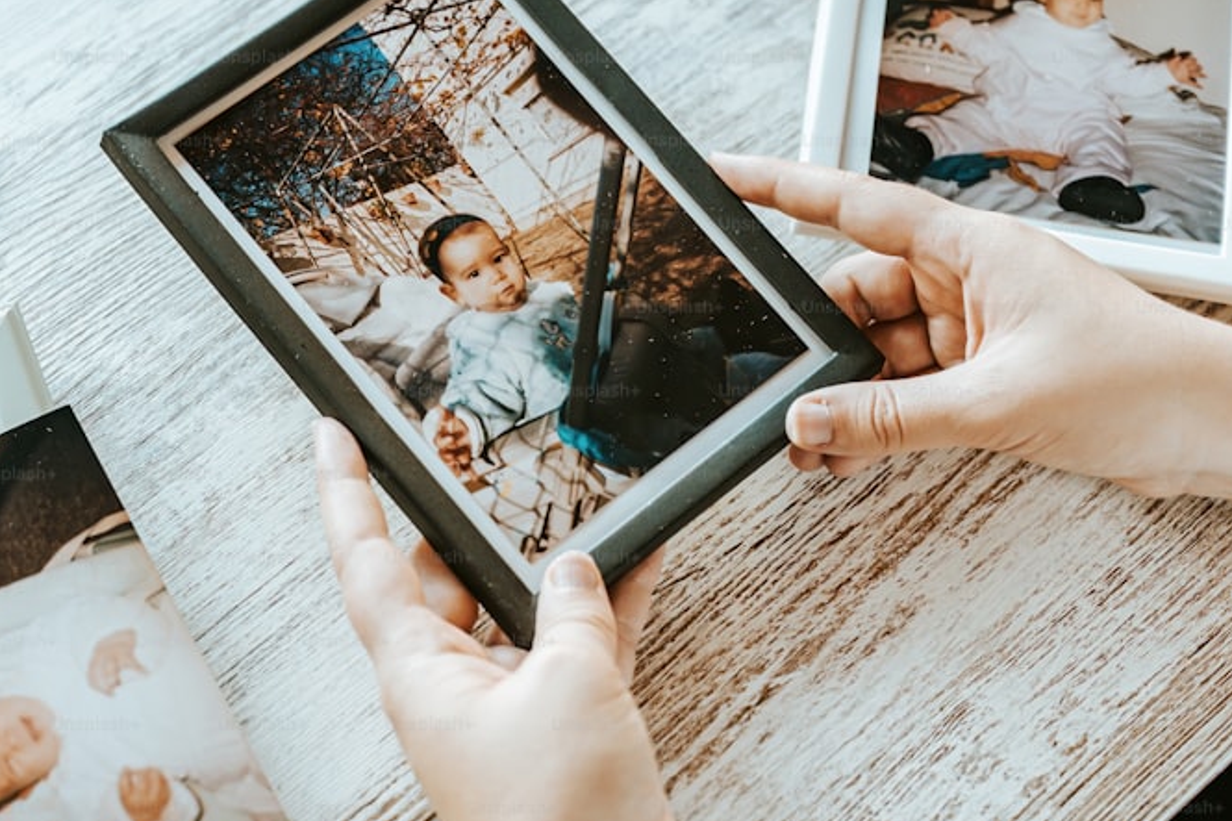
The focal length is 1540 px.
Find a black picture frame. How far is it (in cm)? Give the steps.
Pixel: (354, 378)
Edges: (226, 56), (749, 467)
Size in pixels = sqrt((749 - 226)^2 + (467 - 56)^2) = 665 px
Actual size ≈ 18.2 cm
Distance = focal length * actual size / size in pixels = 1540 * 18.2 / 665 = 42.1 cm
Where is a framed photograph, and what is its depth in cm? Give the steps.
Pixel: (490, 258)
Edges: (251, 41), (729, 480)
Size in pixels = sqrt((729 - 251)^2 + (480 - 41)^2) = 649 px
Actual size ≈ 18.1 cm
Distance = focal length * actual size / size in pixels = 1540 * 18.1 / 649 = 42.9 cm
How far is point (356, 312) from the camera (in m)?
0.422
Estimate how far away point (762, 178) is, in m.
0.451
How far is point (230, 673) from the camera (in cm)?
44.1
